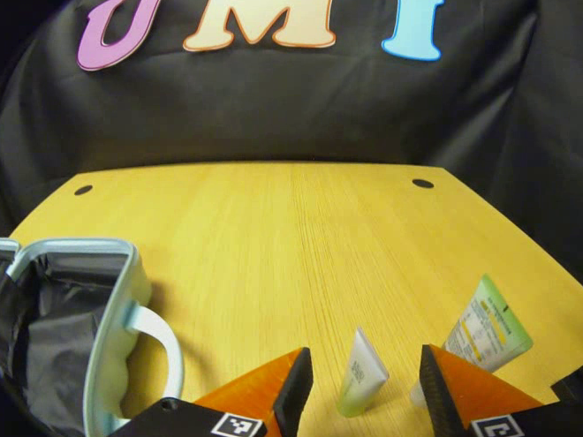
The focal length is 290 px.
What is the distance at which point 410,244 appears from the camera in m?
0.389

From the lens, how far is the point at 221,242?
0.399m

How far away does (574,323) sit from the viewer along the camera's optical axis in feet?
0.663

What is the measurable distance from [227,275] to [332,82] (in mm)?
543

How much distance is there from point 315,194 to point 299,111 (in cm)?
26.4

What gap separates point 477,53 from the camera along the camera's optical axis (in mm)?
521

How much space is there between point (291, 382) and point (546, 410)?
3.94 inches

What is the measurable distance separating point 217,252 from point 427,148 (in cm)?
64.8

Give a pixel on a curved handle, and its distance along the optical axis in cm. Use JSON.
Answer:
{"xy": [165, 341], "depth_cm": 19.8}

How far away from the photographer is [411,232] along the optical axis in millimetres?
418

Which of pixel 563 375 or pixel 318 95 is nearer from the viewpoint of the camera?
pixel 563 375

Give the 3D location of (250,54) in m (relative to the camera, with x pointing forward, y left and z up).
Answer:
(0.544, 0.124, 0.419)

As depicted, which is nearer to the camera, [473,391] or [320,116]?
[473,391]

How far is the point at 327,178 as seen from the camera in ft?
2.001

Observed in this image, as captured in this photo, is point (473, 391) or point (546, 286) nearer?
point (473, 391)

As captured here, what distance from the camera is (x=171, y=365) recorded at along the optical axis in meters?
0.175

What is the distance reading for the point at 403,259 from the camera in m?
0.356

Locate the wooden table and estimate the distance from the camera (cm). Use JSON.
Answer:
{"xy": [301, 238], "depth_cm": 40.6}

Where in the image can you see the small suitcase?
(110, 313)

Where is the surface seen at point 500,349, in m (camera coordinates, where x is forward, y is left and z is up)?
(0.092, -0.093, -0.071)
